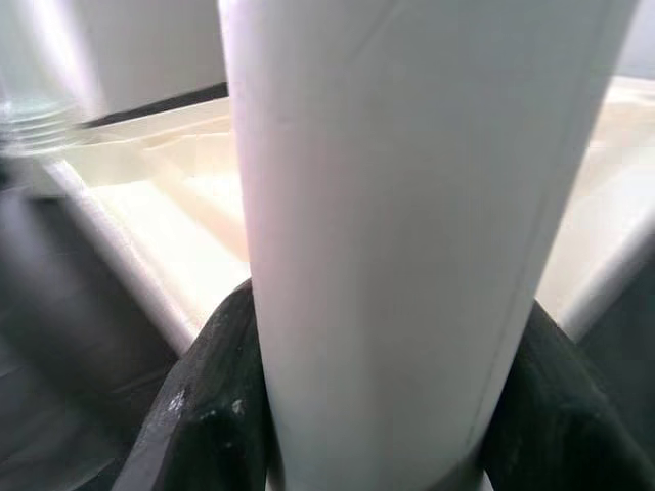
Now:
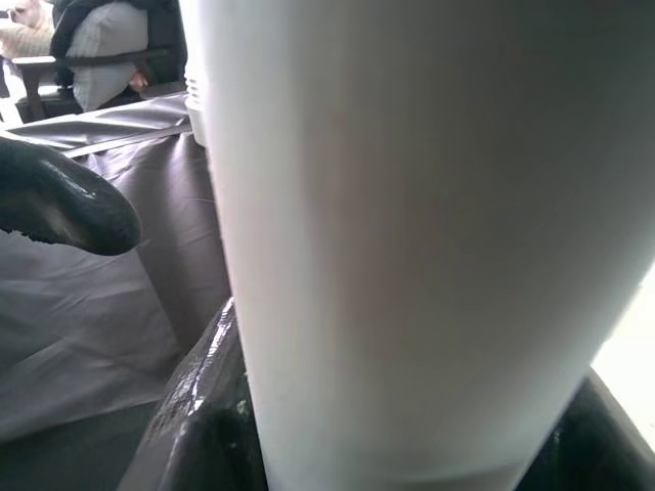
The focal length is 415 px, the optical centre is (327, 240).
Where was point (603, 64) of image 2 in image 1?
out of view
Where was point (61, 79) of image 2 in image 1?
out of view
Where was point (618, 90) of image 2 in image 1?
out of view
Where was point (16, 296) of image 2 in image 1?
out of view
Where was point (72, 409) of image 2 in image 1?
out of view
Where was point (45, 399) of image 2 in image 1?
out of view
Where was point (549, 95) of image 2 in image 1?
out of view
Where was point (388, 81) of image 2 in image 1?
out of view
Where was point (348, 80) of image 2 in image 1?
out of view
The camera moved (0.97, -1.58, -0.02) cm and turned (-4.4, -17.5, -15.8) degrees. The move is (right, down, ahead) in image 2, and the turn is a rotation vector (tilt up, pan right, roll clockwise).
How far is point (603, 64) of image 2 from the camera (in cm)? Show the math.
Same point in image 1: out of view, so can't triangulate
Depth: about 3.9 cm
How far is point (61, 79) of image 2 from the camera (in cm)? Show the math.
Same point in image 1: out of view, so can't triangulate
Depth: about 93.6 cm
